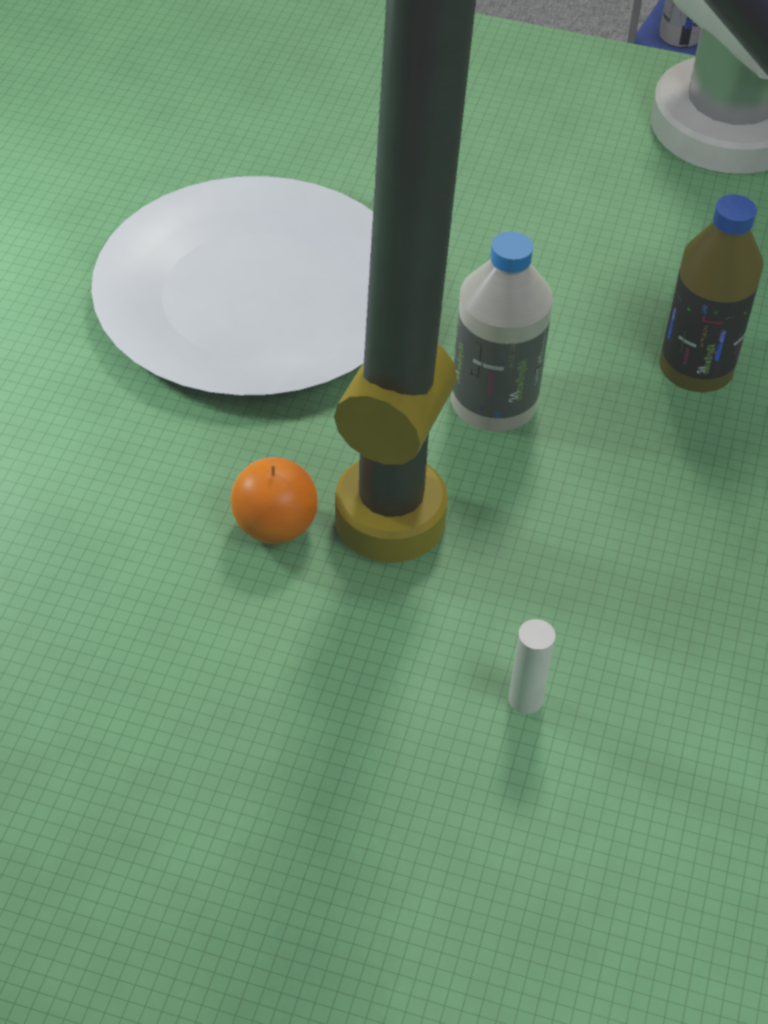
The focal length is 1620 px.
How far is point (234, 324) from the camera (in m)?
1.328
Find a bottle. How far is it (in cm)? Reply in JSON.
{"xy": [713, 299], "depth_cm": 122.3}
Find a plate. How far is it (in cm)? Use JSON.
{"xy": [240, 285], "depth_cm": 135.8}
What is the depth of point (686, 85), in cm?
150.2
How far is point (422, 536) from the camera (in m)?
1.163
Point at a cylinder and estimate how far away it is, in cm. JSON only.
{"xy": [531, 666], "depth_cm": 105.7}
